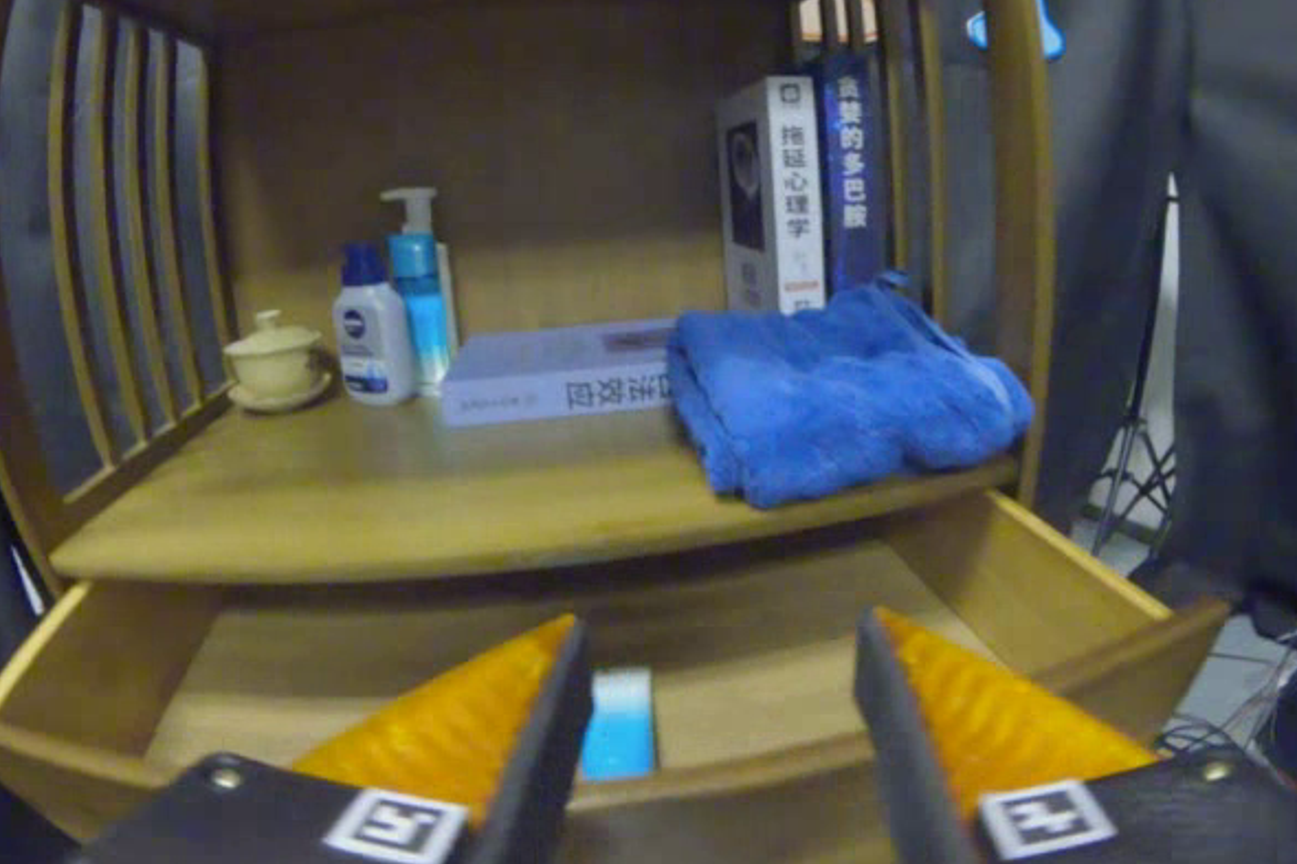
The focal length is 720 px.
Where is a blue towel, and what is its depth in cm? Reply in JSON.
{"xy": [836, 396], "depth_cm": 32.4}
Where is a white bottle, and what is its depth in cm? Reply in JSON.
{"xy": [368, 308], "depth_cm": 48.1}
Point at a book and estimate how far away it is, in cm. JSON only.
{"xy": [768, 165], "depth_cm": 47.3}
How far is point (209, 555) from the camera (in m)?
0.27
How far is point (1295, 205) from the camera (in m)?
0.77
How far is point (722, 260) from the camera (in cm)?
64.5
